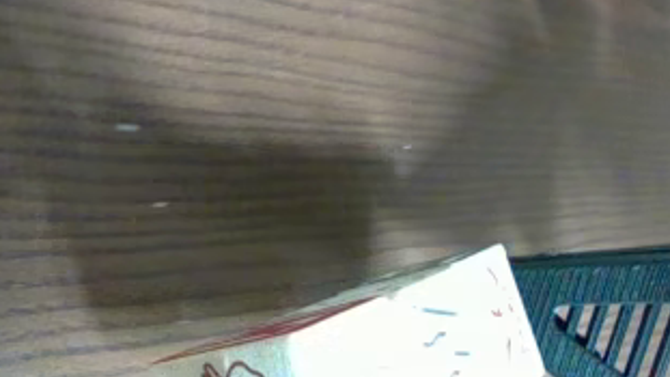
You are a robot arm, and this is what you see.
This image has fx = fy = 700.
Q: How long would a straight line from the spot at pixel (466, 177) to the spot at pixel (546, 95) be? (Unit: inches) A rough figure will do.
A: around 2 inches
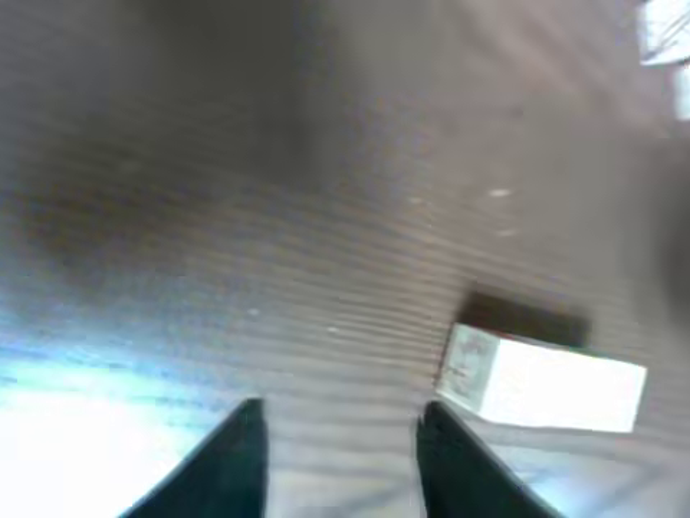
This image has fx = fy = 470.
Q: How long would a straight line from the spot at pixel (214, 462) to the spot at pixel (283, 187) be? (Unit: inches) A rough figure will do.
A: around 4 inches
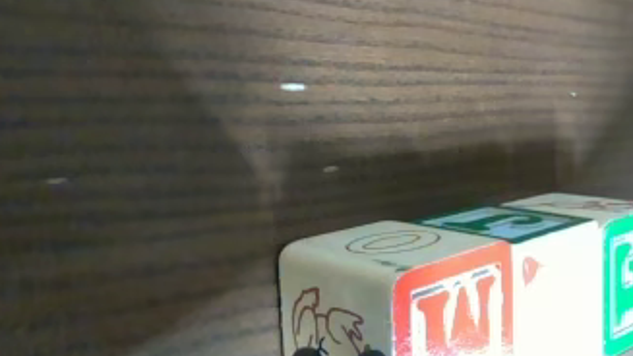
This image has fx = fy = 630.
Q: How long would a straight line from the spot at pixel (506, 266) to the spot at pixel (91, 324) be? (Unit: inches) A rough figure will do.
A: around 3 inches
